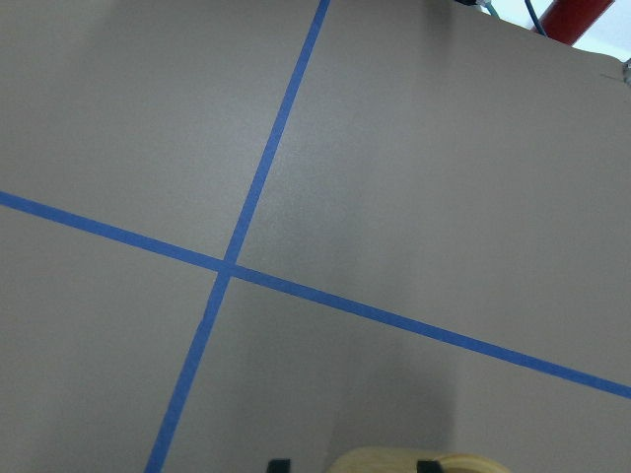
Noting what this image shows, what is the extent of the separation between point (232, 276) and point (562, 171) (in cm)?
35.1

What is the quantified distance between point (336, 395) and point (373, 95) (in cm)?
28.6

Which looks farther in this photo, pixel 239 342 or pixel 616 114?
pixel 616 114

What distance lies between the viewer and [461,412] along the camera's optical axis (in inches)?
13.74

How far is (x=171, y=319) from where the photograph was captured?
1.084ft

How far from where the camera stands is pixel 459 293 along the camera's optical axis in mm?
388

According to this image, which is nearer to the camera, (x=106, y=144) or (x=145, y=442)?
(x=145, y=442)

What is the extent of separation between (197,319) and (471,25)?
44.6cm

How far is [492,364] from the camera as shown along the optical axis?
0.370m

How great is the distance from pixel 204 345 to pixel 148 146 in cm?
17.2

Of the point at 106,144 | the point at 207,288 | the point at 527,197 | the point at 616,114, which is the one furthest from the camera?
the point at 616,114

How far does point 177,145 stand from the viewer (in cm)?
38.6

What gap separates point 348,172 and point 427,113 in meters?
0.116

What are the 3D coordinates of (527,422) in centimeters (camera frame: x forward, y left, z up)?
(35.7, -16.6, -14.7)

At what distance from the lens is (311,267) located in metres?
0.369

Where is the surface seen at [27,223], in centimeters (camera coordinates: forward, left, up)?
(33.5, 21.3, 0.9)

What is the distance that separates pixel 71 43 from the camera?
0.402 m

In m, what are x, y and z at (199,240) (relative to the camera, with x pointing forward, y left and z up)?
(0.357, 0.092, -0.005)

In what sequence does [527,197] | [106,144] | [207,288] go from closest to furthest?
1. [207,288]
2. [106,144]
3. [527,197]

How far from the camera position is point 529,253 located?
0.419 meters

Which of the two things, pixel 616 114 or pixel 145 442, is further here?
pixel 616 114

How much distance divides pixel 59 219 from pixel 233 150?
0.145m

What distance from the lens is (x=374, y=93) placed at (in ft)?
1.490
